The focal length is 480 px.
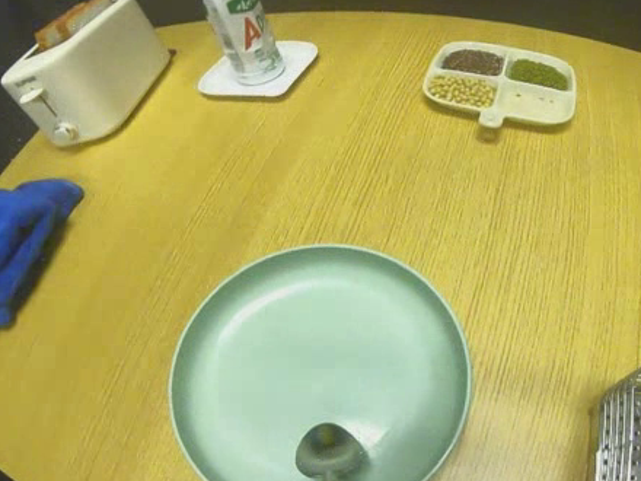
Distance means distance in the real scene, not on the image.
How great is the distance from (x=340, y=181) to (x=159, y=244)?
17.9cm

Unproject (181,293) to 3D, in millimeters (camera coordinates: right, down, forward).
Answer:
(-117, 48, 389)

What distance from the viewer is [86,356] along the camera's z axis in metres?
0.370

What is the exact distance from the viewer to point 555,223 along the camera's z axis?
361 millimetres

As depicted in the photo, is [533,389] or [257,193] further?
[257,193]

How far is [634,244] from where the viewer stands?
1.096ft

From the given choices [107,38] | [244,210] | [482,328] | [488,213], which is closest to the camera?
[482,328]

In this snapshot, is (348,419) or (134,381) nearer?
(348,419)

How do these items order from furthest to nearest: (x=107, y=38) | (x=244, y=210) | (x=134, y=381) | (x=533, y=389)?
1. (x=107, y=38)
2. (x=244, y=210)
3. (x=134, y=381)
4. (x=533, y=389)

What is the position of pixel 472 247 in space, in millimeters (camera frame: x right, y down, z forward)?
(118, 2, 362)

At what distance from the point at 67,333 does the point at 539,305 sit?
1.322 feet

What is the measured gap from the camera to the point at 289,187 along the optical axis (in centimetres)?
44.4

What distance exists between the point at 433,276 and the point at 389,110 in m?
0.242

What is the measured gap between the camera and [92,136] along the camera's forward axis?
0.569 meters

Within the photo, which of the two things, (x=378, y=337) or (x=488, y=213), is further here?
(x=488, y=213)

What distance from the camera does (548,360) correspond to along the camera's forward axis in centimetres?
29.0

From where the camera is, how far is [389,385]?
0.296 m

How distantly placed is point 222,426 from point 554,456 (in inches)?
8.89

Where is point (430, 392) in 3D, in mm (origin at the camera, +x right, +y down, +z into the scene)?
(71, 109, 284)

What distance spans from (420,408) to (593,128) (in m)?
0.374

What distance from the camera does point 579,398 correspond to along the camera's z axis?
26.8cm

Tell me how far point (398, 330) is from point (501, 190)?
17.7cm

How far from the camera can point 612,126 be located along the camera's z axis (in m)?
0.428
